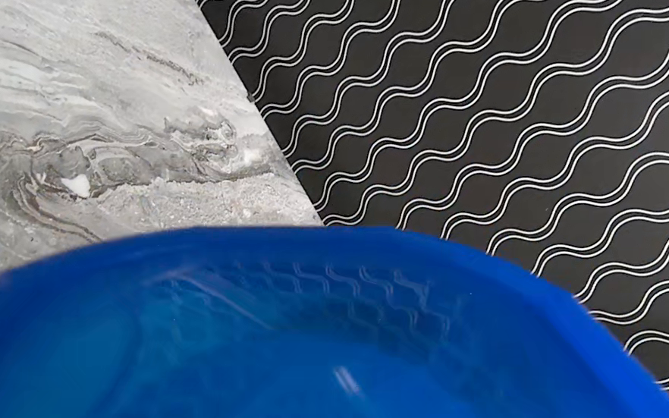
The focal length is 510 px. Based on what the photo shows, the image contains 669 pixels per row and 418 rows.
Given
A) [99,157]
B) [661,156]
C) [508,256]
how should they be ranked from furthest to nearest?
1. [508,256]
2. [661,156]
3. [99,157]

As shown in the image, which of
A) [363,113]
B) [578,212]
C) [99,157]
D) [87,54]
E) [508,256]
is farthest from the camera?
[363,113]

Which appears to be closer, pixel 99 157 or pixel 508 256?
pixel 99 157

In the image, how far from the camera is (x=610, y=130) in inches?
20.20

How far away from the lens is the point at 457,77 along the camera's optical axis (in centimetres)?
57.7

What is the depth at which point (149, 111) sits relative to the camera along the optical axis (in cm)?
48.7

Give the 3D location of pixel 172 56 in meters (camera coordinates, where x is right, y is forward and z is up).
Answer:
(-0.169, 0.554, 0.146)

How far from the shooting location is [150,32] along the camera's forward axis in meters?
0.55

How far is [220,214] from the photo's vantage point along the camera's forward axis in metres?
0.49

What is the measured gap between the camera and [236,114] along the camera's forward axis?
0.60 metres

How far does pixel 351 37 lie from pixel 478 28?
14.8 centimetres

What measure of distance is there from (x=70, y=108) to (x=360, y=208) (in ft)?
1.15

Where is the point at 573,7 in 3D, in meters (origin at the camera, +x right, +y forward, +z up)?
(0.233, 0.513, 0.181)

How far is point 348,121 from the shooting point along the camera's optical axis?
645mm

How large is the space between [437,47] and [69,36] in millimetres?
364

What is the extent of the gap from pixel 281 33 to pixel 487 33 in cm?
25.4

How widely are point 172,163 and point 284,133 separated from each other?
0.23 m

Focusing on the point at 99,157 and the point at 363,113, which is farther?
the point at 363,113

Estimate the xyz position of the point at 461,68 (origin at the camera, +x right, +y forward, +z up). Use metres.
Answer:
(0.139, 0.573, 0.141)

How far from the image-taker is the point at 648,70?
491 mm

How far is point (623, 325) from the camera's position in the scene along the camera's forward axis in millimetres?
537

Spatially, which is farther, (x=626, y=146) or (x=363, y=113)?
(x=363, y=113)

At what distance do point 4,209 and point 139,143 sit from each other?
0.459ft
